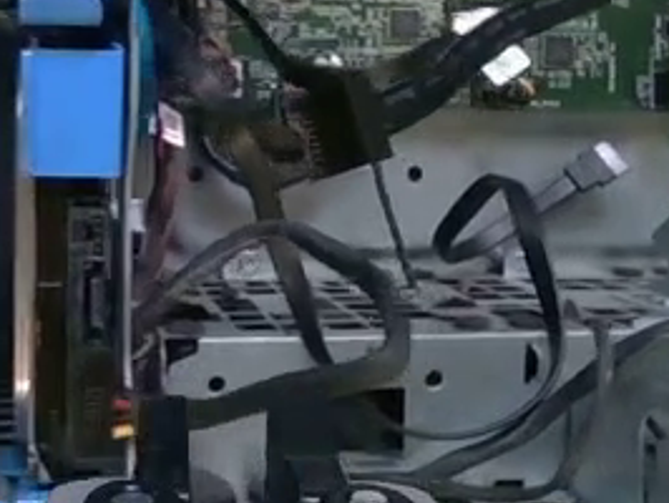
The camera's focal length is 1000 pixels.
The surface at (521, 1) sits 36.2 cm from the camera.
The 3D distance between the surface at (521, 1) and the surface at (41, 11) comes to 21.8 cm.
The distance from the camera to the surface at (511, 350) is 29.4 cm.
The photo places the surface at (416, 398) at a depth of 28.8 cm.
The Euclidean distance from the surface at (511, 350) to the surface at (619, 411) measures 3.2 cm.
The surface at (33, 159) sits 19.4 cm from the camera.
